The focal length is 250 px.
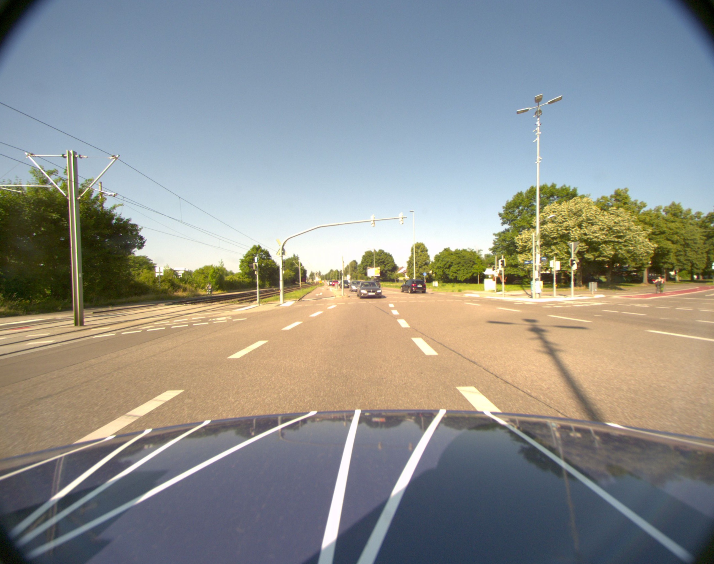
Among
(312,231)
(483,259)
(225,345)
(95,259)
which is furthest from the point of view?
(483,259)

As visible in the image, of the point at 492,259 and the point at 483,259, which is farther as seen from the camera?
the point at 483,259

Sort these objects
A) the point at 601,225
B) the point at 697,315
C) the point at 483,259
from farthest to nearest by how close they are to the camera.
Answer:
1. the point at 483,259
2. the point at 601,225
3. the point at 697,315

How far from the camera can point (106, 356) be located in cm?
629

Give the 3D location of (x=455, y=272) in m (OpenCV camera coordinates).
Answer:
(27.20, -3.43, 70.04)

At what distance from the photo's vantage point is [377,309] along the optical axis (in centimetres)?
1368

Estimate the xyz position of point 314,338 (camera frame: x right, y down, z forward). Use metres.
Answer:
(-1.26, 1.55, 7.29)

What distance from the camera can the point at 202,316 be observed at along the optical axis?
1348 cm

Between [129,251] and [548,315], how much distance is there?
1308 inches

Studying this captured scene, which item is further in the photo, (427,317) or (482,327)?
(427,317)

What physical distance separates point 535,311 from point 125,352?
1614 cm

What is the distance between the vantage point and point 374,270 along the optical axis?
7343 cm

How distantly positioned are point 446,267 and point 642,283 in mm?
37692

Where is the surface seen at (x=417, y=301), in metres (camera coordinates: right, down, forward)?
(4.20, 1.22, 17.72)

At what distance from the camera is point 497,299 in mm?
19433

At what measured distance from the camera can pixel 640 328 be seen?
8004 mm

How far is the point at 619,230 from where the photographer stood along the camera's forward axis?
89.8 feet

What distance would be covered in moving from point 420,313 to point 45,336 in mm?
14661

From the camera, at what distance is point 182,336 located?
8.36 meters

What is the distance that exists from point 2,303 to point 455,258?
242 ft

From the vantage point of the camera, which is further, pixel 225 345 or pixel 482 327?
pixel 482 327

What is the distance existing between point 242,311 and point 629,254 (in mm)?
39268

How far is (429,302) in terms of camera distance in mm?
17237
